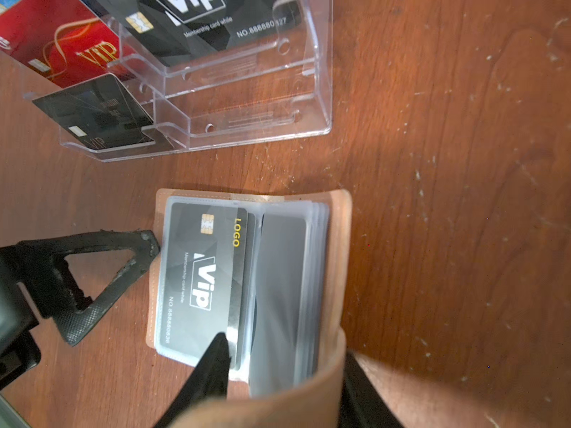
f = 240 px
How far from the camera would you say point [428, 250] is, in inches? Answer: 4.6 inches.
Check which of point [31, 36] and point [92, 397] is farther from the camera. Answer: Point [92, 397].
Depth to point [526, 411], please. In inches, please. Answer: 4.1 inches.
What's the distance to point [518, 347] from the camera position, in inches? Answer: 4.1 inches.
